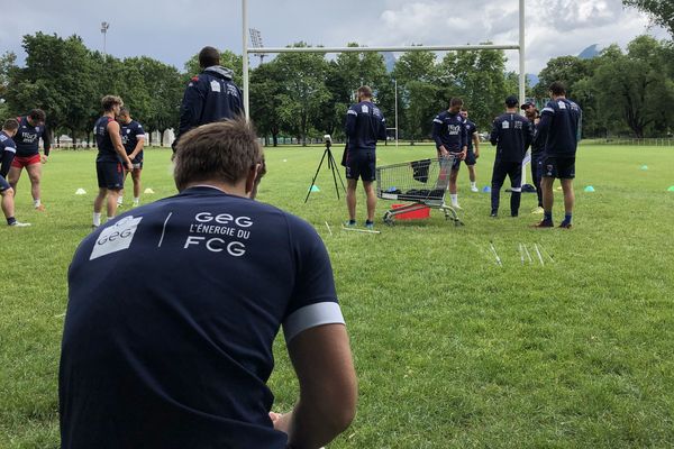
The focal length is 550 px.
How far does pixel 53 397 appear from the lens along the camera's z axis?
3336 mm

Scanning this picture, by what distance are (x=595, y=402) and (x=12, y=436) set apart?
325 centimetres

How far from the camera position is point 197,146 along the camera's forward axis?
1.77 meters

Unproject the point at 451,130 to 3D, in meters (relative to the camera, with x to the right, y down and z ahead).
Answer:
(2.35, -1.93, 11.35)

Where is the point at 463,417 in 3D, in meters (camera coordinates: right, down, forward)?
(0.71, 1.09, 3.11)

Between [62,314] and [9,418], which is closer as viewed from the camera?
[9,418]

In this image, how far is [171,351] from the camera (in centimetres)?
136

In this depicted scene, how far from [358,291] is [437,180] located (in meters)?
4.18

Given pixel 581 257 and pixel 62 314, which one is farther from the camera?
pixel 581 257

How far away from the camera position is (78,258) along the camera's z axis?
1.60m

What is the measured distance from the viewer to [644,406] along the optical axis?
316 centimetres

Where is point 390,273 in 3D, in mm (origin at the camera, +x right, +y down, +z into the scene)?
(592, 542, 6117)

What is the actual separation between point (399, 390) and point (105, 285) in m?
2.37

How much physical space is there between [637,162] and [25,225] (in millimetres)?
28620

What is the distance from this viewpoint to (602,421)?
9.88 feet

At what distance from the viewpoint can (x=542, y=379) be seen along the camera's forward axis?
3492 mm

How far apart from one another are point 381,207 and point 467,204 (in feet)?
6.06

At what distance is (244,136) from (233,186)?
0.18 metres

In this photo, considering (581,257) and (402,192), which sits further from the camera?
(402,192)

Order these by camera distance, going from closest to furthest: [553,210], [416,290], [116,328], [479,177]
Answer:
1. [116,328]
2. [416,290]
3. [553,210]
4. [479,177]

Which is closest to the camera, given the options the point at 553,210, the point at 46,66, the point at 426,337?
the point at 426,337

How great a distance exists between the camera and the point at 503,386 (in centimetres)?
345

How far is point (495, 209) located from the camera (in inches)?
399
